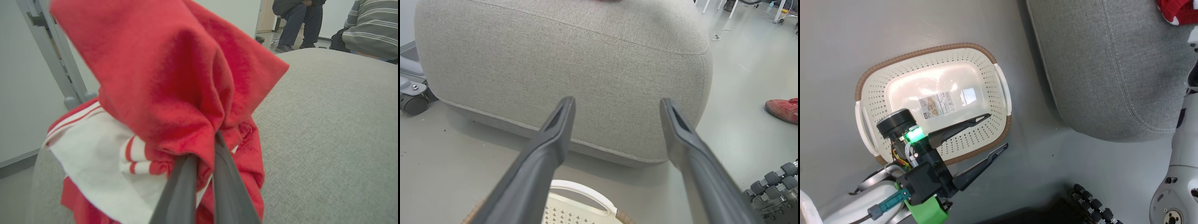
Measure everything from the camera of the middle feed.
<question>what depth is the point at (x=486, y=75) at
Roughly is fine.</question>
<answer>Roughly 37 centimeters.</answer>
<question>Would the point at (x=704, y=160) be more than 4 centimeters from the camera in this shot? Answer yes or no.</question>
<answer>Yes.</answer>
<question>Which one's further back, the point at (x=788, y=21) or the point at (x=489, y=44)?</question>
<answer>The point at (x=788, y=21).</answer>
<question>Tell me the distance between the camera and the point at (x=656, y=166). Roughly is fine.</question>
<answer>Roughly 55 centimeters.</answer>
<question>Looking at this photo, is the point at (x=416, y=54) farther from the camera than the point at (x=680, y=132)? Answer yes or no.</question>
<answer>Yes.</answer>
